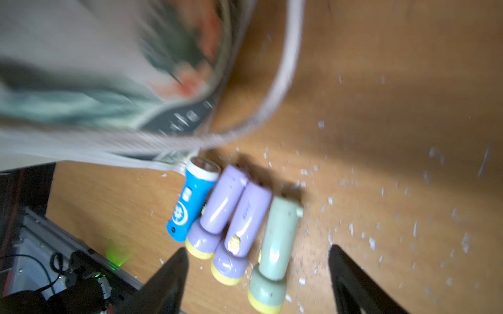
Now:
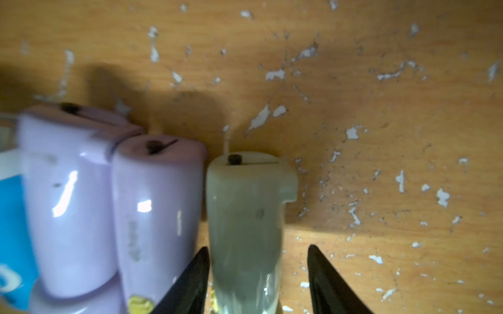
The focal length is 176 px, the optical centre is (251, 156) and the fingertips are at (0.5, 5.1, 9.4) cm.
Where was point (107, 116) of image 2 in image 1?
[244, 170]
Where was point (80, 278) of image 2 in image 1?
[215, 224]
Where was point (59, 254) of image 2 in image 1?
[216, 212]
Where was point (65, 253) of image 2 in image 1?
[218, 212]
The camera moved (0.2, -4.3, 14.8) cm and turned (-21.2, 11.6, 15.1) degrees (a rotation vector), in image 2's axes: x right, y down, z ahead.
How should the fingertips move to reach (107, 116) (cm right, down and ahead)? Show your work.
In image 1: (244, 170)
Lens distortion: small
Corrected for the turn = (244, 170) rotated by (21.2, -11.6, -15.1) degrees = (202, 110)
Shift in x = 202 - 107 = 95 px
Pixels from centre = 202 - 251 = -49 px
Depth = (focal length · move right - pixels from centre · move ahead) / shift = (176 · 0.2 - (-49) · 14.8) / 95 = (35.2 - (-725.2)) / 95 = 760.4 / 95 = 8.0 cm
Right of the camera = (x - centre x) · depth / focal length = (107 - 251) · 8.0 / 176 = -6.5 cm
Down from the camera = (y - centre y) · depth / focal length = (116 - 156) · 8.0 / 176 = -1.8 cm
Offset = (right, down, depth) - fingertips = (-6.5, -1.8, 8.0) - (0.5, 5.1, 9.4) = (-7.0, -6.9, -1.4) cm
Would the fingertips close on that exact spot? no
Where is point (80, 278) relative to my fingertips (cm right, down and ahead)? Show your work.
In image 1: (215, 224)
Lens distortion: small
Corrected for the turn = (215, 224) rotated by (21.2, -11.6, -15.1) degrees = (191, 169)
Shift in x = 191 - 80 = 111 px
Pixels from centre = 191 - 251 = -60 px
Depth = (focal length · move right - pixels from centre · move ahead) / shift = (176 · 0.2 - (-60) · 14.8) / 111 = (35.2 - (-888)) / 111 = 923.2 / 111 = 8.3 cm
Right of the camera ≈ -8.1 cm
Down from the camera ≈ 5.4 cm
Offset = (right, down, depth) - fingertips = (-8.1, 5.4, 8.3) - (0.5, 5.1, 9.4) = (-8.6, 0.3, -1.1) cm
Would the fingertips close on that exact spot? no
